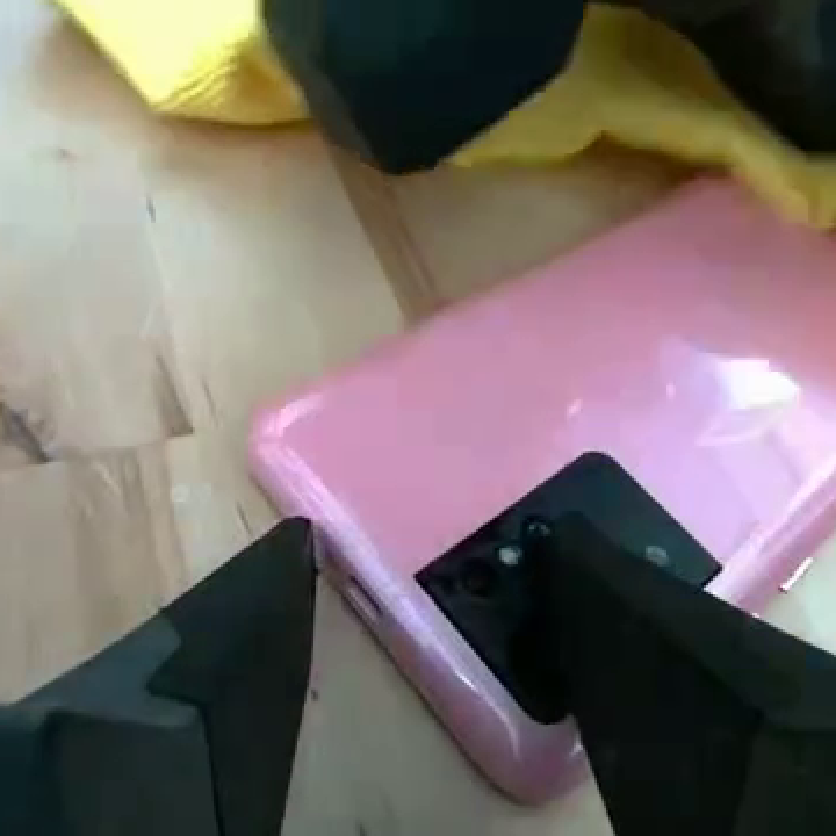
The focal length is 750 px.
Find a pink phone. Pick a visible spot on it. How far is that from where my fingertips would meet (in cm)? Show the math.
Where the fingertips would meet: pixel (435, 556), depth: about 11.0 cm
Pink phone: pixel (723, 349), depth: about 12.7 cm
Forward = object depth - fingertip depth = 12.7 - 11.0 = 1.7 cm
Right of the fingertips: about 5.1 cm
Down from the fingertips: about -3.2 cm
Total distance = sqrt(forward^2 + right^2 + down^2) = sqrt(1.7^2 + 5.1^2 + (-3.2)^2) = 6.3 cm
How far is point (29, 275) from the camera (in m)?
0.128
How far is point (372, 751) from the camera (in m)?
0.094
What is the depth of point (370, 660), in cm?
10.0
